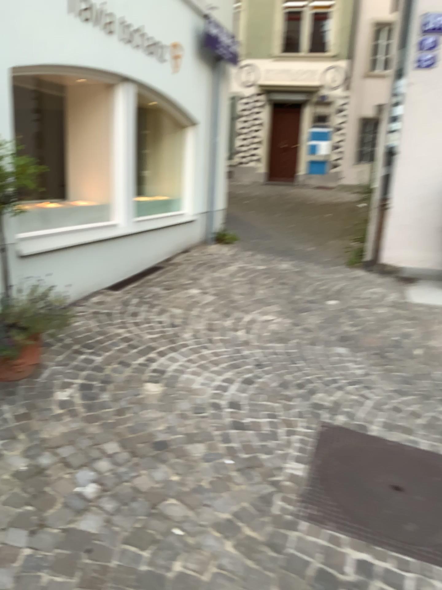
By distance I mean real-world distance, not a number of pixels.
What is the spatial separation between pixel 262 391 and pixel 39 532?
1.52 m

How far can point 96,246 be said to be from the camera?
428 centimetres

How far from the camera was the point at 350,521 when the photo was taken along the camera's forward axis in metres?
2.02

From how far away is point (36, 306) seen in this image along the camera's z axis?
9.06 ft

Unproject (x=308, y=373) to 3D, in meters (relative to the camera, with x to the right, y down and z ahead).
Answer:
(0.58, 0.54, 3.26)

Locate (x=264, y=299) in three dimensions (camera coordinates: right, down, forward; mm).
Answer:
(401, 60, 4555)

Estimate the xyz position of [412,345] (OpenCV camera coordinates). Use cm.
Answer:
(152, 42, 387)

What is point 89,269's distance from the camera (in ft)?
13.8

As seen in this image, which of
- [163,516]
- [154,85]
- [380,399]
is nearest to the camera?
[163,516]

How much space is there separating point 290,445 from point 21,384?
1.51 meters

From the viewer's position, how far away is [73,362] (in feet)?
9.97

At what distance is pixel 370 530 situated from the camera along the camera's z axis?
1983mm

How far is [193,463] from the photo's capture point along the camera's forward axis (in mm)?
2260

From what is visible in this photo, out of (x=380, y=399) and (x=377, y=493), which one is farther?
(x=380, y=399)

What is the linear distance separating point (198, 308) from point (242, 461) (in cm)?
200

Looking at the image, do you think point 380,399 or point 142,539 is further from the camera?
point 380,399

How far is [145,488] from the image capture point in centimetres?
207

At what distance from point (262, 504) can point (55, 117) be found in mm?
3795

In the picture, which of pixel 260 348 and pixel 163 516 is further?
pixel 260 348

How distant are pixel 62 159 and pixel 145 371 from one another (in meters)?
2.64

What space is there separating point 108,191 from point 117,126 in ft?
1.97

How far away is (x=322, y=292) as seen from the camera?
16.0ft

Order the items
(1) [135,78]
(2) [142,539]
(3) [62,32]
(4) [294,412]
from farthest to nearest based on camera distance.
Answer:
(1) [135,78], (3) [62,32], (4) [294,412], (2) [142,539]
